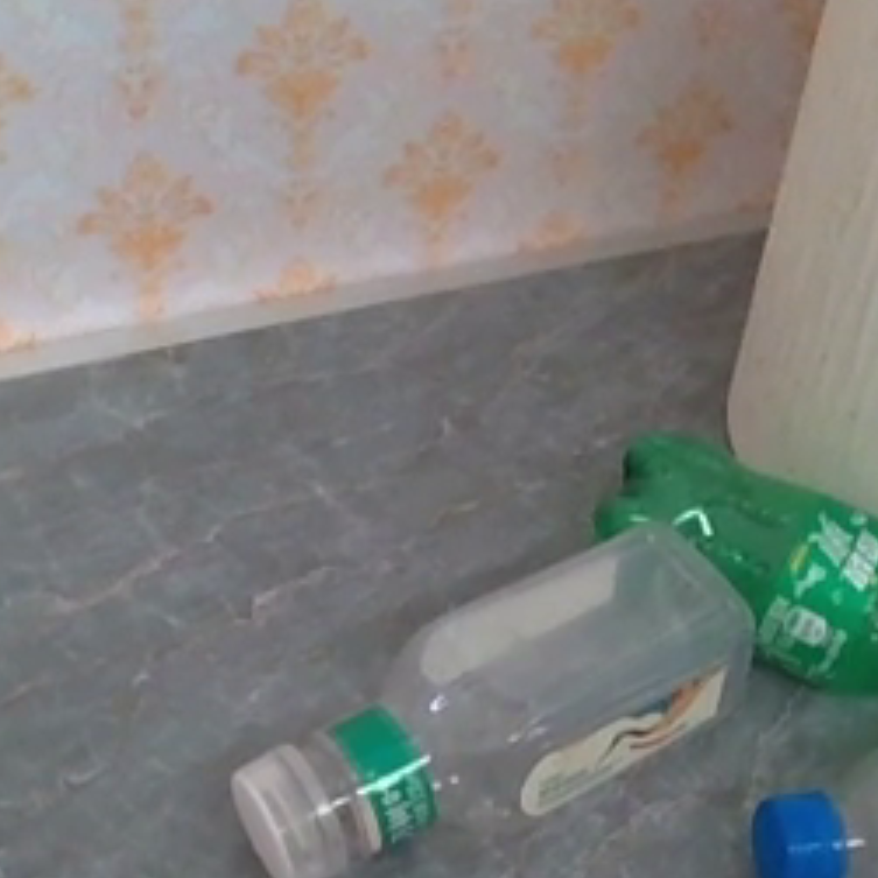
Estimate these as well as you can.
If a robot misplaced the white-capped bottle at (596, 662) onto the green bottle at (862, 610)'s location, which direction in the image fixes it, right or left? Left
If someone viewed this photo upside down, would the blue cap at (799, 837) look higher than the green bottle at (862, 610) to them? Yes
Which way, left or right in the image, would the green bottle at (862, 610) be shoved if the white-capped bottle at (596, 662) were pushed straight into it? Right
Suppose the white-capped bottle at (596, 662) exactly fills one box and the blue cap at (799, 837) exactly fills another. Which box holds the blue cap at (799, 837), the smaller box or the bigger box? The smaller box
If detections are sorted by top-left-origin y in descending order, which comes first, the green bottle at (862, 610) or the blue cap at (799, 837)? The blue cap
